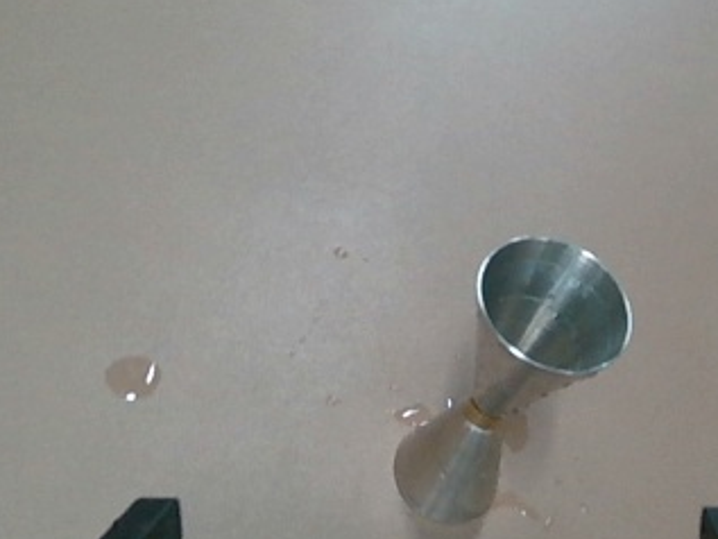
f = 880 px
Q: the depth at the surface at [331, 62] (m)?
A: It's 0.476 metres away.
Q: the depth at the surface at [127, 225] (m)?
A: It's 0.387 metres away.
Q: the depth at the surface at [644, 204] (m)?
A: It's 0.459 metres away.
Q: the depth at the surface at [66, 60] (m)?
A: It's 0.437 metres away.
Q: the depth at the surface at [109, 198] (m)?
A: It's 0.393 metres away.
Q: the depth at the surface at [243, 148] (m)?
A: It's 0.425 metres away.
